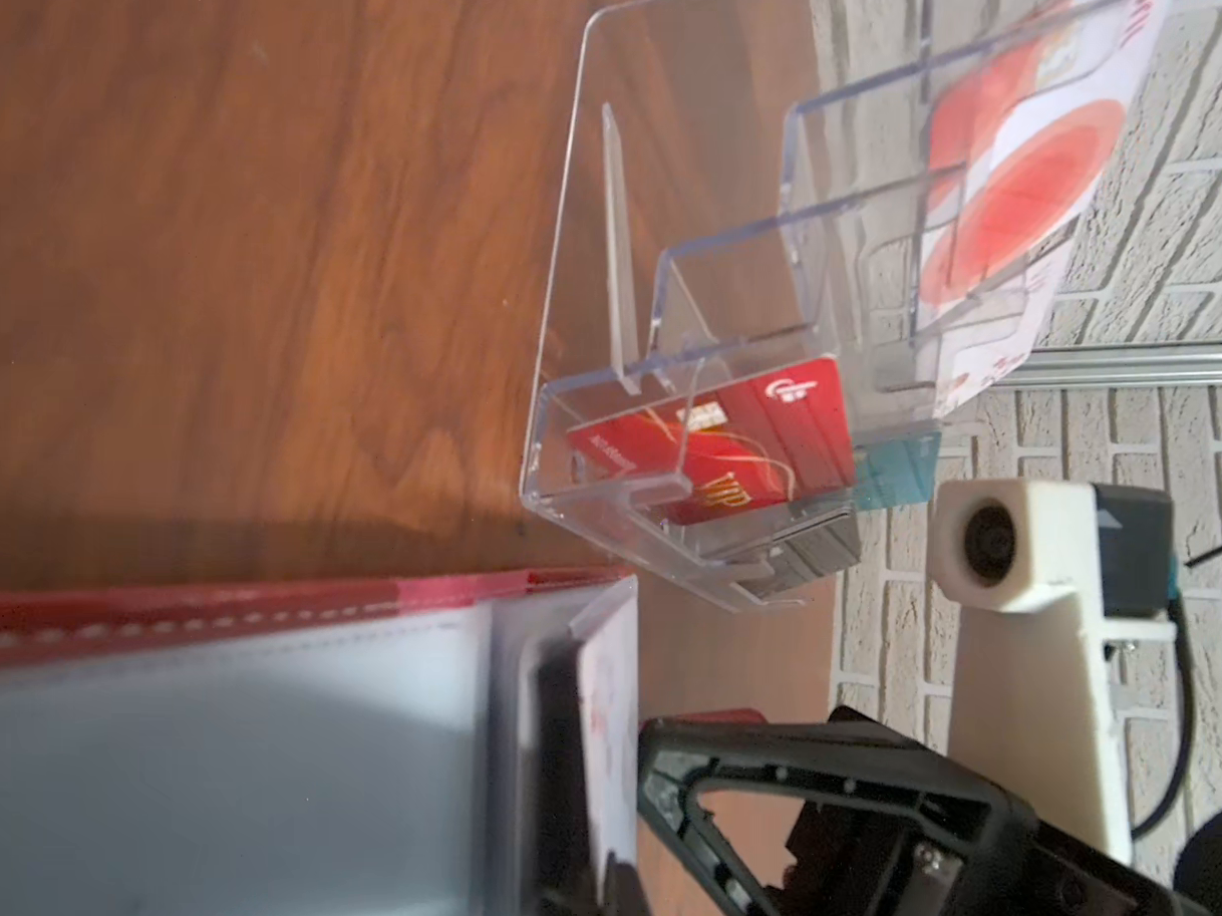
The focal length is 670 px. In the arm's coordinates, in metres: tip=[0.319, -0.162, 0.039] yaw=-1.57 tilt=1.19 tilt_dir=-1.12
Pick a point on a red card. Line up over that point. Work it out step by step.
Red card: pixel (765, 427)
Spot straight below the gripper: (517, 877)
Gap right in the picture: about 0.065 m
Gap up in the picture: about 0.065 m
Picture right, in the arm's axes = (cos(yaw), sin(yaw)) = (cos(-1.57), sin(-1.57)) = (0.001, -1.000)
Picture up, in the arm's axes = (-sin(yaw), cos(yaw)) = (1.000, 0.001)
Move = gap right * picture right + gap up * picture up = 0.065 * (0.001, -1.000) + 0.065 * (1.000, 0.001) = (0.065, -0.065) m
Goal = tip + move = (0.319, -0.162) + (0.065, -0.065) = (0.384, -0.227) m
Length of the move = sqrt(0.065^2 + (-0.065)^2) = 0.092 m
Already lined up (within 0.02 m)? 0.092 >= 0.02, so no
